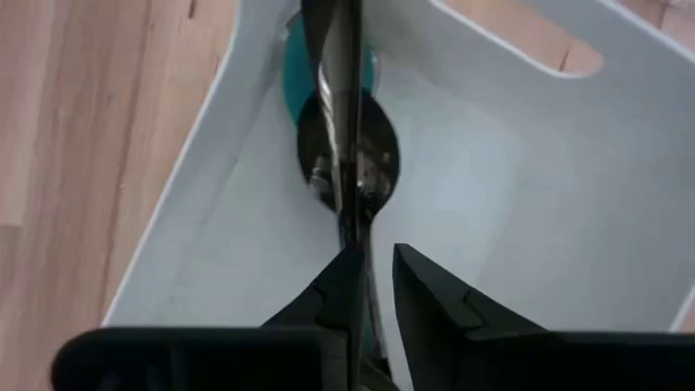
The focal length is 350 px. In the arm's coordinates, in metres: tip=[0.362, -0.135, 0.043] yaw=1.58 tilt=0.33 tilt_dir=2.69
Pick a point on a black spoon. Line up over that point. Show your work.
Black spoon: at (348, 158)
Spot straight below the gripper: (353, 231)
Gap right in the image: about -0.011 m
Gap up in the image: about 0.030 m
Image right, in the arm's axes = (cos(yaw), sin(yaw)) = (cos(1.58), sin(1.58)) = (-0.009, 1.000)
Image up, in the arm's axes = (-sin(yaw), cos(yaw)) = (-1.000, -0.009)
Move = gap right * image right + gap up * image up = -0.011 * (-0.009, 1.000) + 0.030 * (-1.000, -0.009) = (-0.030, -0.011) m
Goal = tip + move = (0.362, -0.135) + (-0.030, -0.011) = (0.332, -0.146) m
Length of the move = sqrt((-0.030)^2 + (-0.011)^2) = 0.032 m
Already lined up (within 0.02 m)? 0.032 >= 0.02, so no
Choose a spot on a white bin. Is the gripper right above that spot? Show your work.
White bin: at (489, 196)
Spot straight below the gripper: (353, 231)
Gap right in the image: about 0.064 m
Gap up in the image: about 0.015 m
Image right, in the arm's axes = (cos(yaw), sin(yaw)) = (cos(1.58), sin(1.58)) = (-0.009, 1.000)
Image up, in the arm's axes = (-sin(yaw), cos(yaw)) = (-1.000, -0.009)
Move = gap right * image right + gap up * image up = 0.064 * (-0.009, 1.000) + 0.015 * (-1.000, -0.009) = (-0.016, 0.064) m
Goal = tip + move = (0.362, -0.135) + (-0.016, 0.064) = (0.346, -0.071) m
Length of the move = sqrt((-0.016)^2 + 0.064^2) = 0.066 m
Lined up (within 0.02 m)? 0.066 >= 0.02, so no
